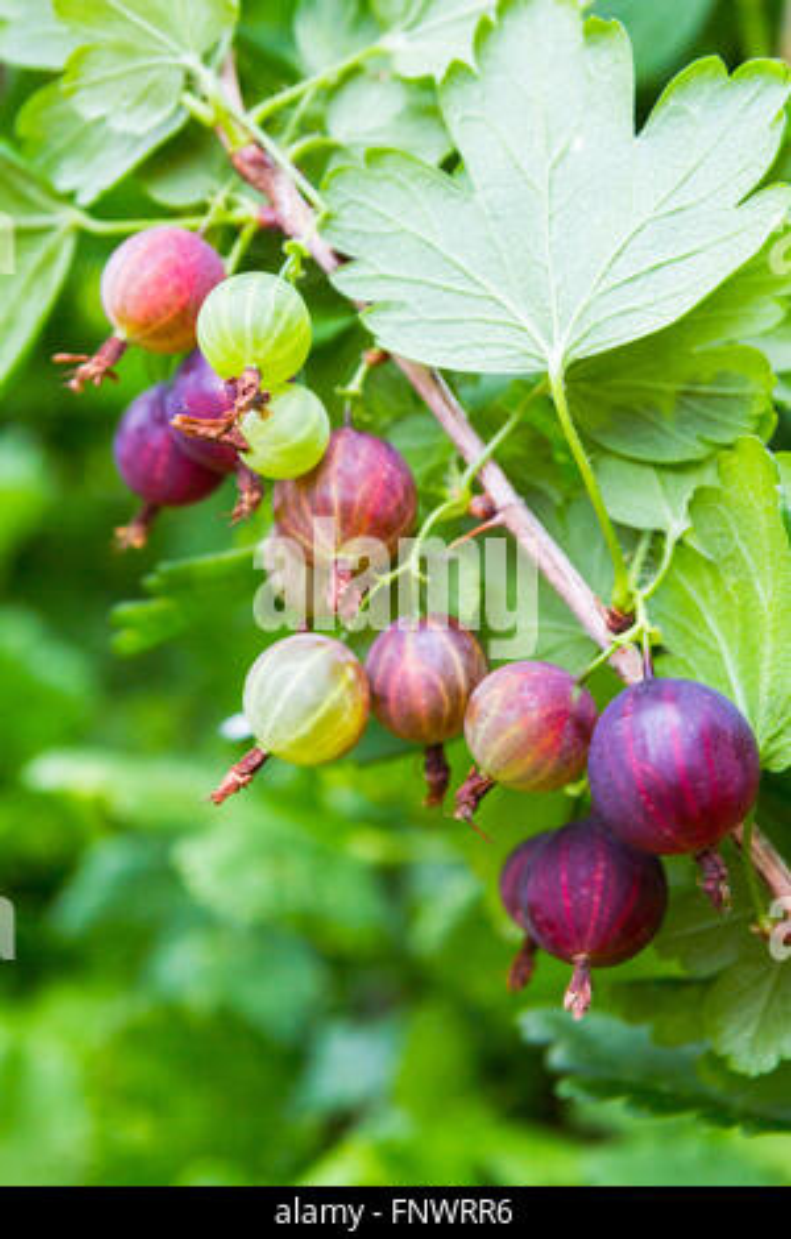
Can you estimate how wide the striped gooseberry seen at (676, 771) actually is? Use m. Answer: approx. 0.017 meters
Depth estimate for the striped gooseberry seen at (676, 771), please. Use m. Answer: approx. 0.193 meters
